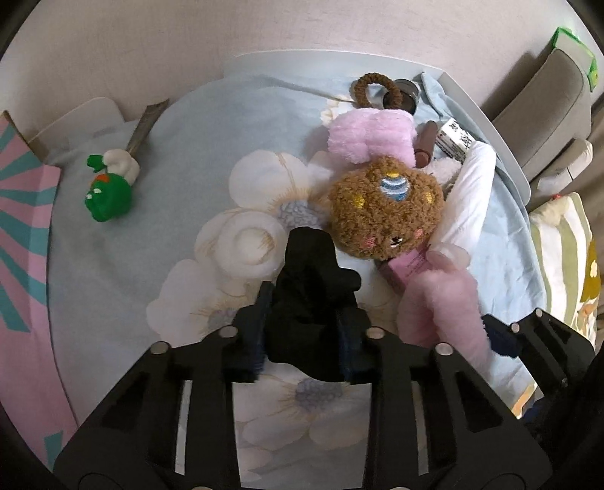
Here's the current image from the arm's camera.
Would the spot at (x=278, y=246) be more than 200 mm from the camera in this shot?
no
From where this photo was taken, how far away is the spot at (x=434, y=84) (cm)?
about 18.6 cm
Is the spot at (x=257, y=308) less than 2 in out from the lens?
no
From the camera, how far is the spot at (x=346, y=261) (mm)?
about 131 mm
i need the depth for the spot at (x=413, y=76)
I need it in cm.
about 19.3 cm
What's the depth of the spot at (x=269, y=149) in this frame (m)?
about 0.147 m
